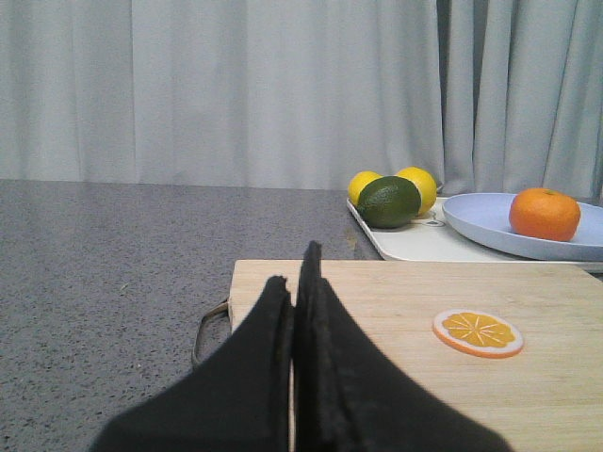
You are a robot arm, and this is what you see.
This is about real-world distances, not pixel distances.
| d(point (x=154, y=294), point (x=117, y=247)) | 13 cm |
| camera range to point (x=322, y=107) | 77 cm |
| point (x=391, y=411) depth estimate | 6 cm |
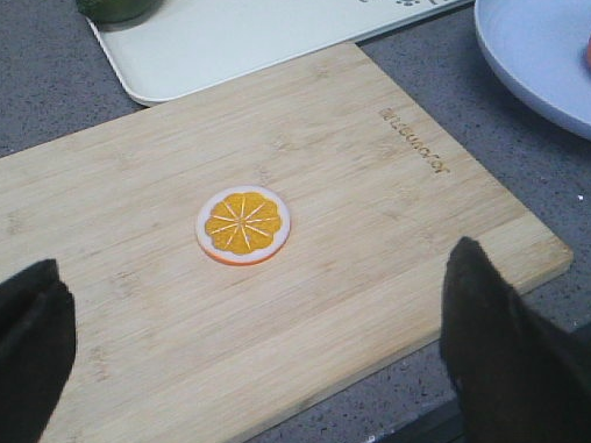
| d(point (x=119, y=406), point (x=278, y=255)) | 12 cm |
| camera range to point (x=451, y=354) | 10 cm |
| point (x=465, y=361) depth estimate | 10 cm |
